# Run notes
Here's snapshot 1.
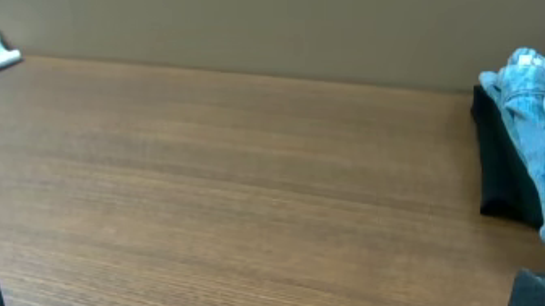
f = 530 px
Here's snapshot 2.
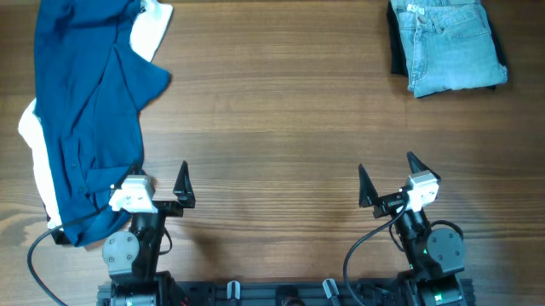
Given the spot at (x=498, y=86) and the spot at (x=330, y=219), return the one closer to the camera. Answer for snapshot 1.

the spot at (x=330, y=219)

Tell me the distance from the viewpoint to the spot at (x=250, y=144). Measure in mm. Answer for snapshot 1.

509 mm

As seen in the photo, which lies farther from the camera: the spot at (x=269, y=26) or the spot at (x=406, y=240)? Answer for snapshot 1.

the spot at (x=269, y=26)

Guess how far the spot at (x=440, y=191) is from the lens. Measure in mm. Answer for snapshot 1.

440 mm

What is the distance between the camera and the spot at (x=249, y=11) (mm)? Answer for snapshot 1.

609 mm

